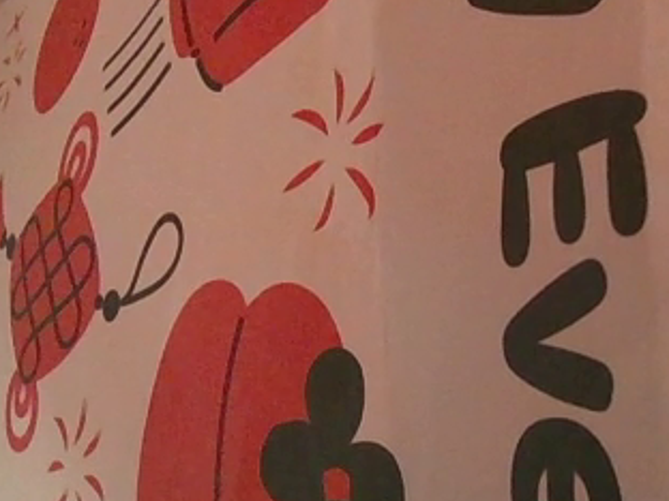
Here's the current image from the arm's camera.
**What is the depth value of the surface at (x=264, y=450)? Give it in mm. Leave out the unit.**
108

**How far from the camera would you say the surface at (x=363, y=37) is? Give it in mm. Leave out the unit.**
104

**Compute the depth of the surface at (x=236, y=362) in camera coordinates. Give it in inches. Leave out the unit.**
4.5

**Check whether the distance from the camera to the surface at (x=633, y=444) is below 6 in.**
yes

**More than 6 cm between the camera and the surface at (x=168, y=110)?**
yes

